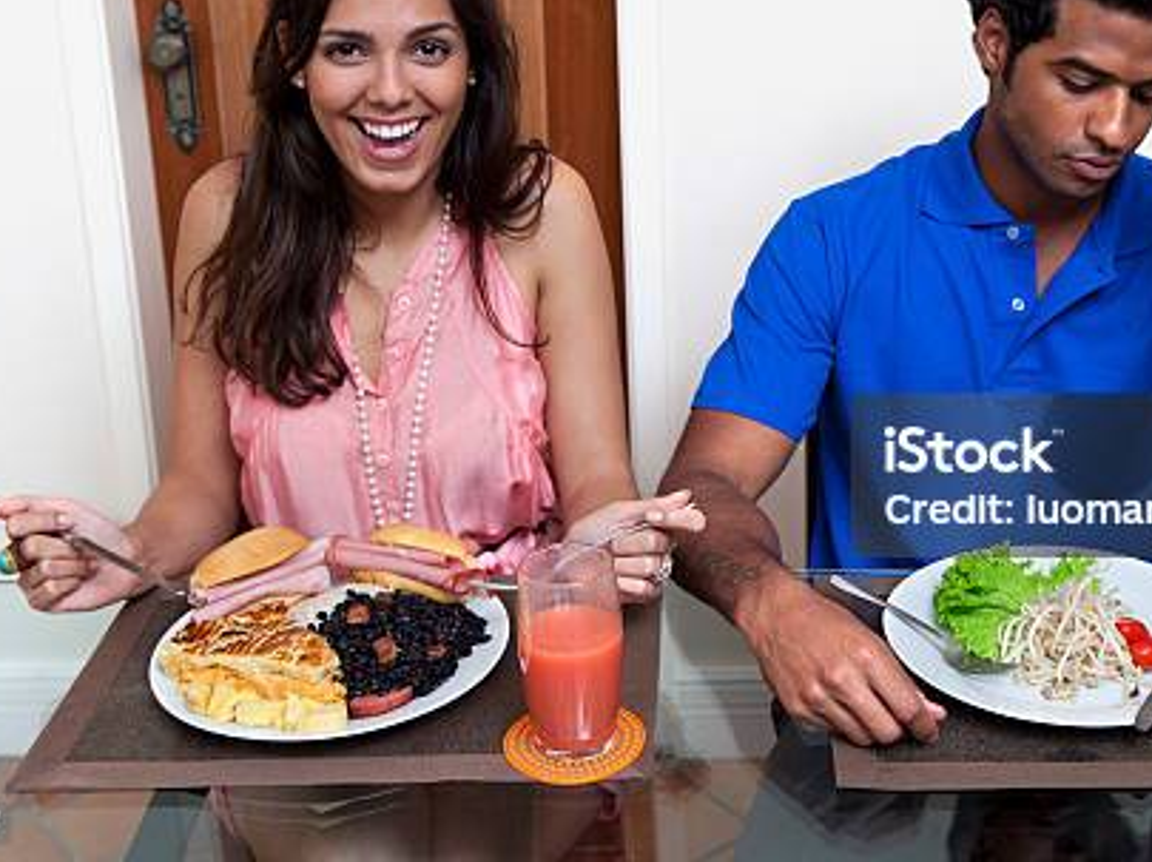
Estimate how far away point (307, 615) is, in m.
1.091
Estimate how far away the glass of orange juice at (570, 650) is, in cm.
107.0
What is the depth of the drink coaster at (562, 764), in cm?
105.1
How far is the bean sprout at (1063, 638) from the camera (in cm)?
111.5
